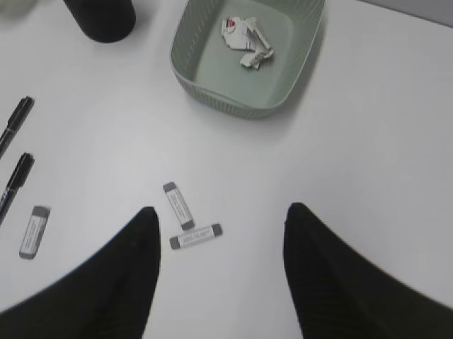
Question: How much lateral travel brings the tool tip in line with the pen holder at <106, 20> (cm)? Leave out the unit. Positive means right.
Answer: -13.9

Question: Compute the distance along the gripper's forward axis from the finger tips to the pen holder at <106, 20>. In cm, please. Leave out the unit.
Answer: 36.9

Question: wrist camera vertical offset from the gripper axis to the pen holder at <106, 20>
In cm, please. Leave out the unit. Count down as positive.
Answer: -4.7

